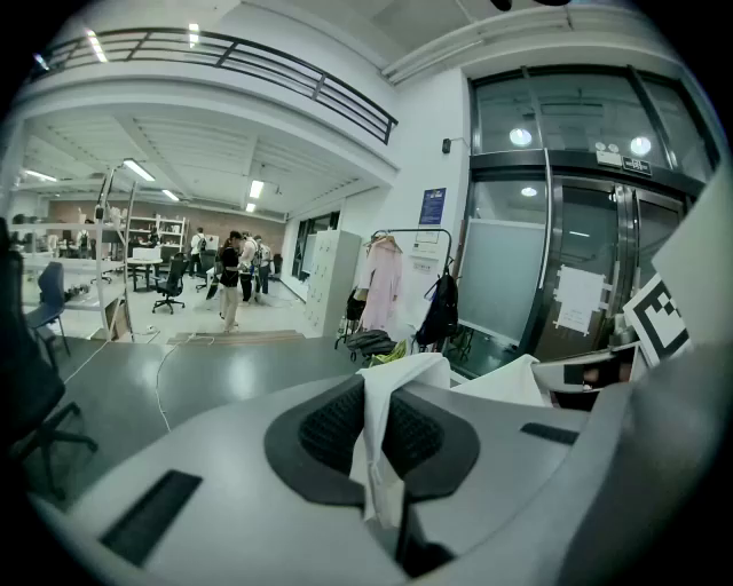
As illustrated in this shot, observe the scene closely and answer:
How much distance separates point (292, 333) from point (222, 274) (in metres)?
1.466

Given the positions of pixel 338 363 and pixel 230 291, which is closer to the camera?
pixel 338 363

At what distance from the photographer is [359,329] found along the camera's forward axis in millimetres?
1939

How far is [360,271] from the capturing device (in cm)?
286.2

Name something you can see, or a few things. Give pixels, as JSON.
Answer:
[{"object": "cloth", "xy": [376, 414]}]

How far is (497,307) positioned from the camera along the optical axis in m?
1.625

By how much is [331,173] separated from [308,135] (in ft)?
4.490

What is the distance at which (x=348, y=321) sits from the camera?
225.2cm

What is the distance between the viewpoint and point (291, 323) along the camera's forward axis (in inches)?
121.39

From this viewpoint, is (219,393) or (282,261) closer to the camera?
(219,393)

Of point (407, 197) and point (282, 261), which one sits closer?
point (407, 197)

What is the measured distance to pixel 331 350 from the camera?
2098mm

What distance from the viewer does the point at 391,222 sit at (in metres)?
2.393

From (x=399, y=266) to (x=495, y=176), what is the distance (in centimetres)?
169.2

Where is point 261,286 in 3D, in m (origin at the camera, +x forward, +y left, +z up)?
(4.271, 2.769, 0.099)

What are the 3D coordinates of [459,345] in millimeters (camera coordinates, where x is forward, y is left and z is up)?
(2104, -1278, -737)

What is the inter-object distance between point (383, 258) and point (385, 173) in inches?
56.26

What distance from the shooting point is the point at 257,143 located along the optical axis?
182.4cm
